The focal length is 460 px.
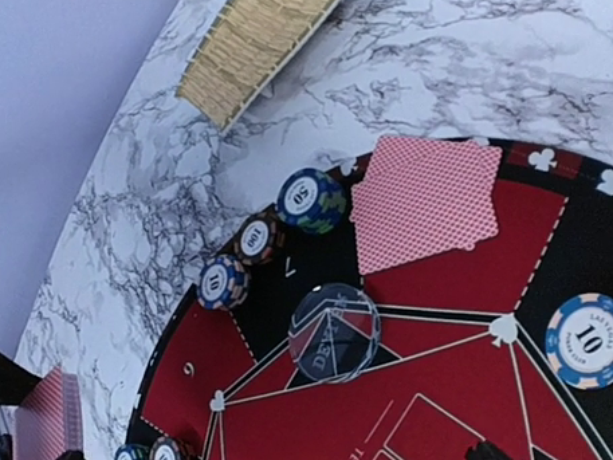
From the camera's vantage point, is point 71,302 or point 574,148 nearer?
point 574,148

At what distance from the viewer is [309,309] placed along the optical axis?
287 millimetres

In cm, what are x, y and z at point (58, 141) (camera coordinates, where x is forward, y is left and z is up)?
(60.4, 36.2, 13.3)

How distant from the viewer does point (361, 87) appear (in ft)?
1.11

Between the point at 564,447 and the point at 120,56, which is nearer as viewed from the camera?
the point at 564,447

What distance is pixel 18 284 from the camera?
0.62 metres

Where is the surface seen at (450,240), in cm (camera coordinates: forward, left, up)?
(25.1, -8.0, -0.6)

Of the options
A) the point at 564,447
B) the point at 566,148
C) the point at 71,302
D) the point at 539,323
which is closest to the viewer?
the point at 564,447

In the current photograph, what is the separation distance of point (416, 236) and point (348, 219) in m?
0.05

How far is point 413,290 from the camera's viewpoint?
256mm

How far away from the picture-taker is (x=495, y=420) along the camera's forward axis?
0.20m

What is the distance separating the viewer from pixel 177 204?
17.07 inches

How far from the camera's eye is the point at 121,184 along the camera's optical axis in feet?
1.74

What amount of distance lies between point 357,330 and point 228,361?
110mm

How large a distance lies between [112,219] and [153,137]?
0.11 m

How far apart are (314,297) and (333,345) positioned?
0.03 meters

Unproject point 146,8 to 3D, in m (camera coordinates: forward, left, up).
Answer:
(0.627, 0.240, 0.343)

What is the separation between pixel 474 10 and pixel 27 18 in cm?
57.0

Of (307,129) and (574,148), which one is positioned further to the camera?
(307,129)

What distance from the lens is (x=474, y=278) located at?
0.23 metres

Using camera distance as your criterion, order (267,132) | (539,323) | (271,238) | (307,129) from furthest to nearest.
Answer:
(267,132) → (307,129) → (271,238) → (539,323)

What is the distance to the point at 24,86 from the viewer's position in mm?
546

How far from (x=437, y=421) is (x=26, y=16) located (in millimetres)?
672
